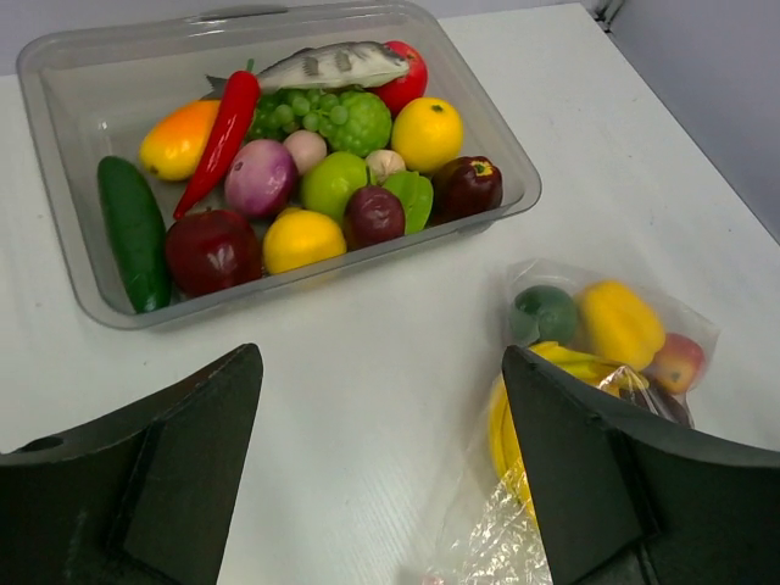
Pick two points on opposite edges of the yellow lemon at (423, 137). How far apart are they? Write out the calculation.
Actual size ≈ 7.8 cm
Edges: (400, 155), (457, 111)
Size in pixels = sqrt((457 - 400)^2 + (155 - 111)^2) = 72 px
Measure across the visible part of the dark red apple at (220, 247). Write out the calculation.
Actual size ≈ 7.6 cm
Edges: (167, 263), (256, 237)
Size in pixels = sqrt((256 - 167)^2 + (263 - 237)^2) = 93 px
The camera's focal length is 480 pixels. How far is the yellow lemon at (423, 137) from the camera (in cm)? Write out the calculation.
Distance from the camera = focal length * actual size / size in pixels = 480 * 7.8 / 72 = 52.0 cm
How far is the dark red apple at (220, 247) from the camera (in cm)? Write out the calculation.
Distance from the camera = focal length * actual size / size in pixels = 480 * 7.6 / 93 = 39.2 cm
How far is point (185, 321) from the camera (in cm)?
42.9
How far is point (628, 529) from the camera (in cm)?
7.5
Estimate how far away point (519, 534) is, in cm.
41.4
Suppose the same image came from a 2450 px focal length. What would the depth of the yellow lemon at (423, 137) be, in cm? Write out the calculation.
Distance from the camera = focal length * actual size / size in pixels = 2450 * 7.8 / 72 = 265.4 cm
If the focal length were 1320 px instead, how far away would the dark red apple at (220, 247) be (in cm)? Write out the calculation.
Distance from the camera = focal length * actual size / size in pixels = 1320 * 7.6 / 93 = 107.9 cm
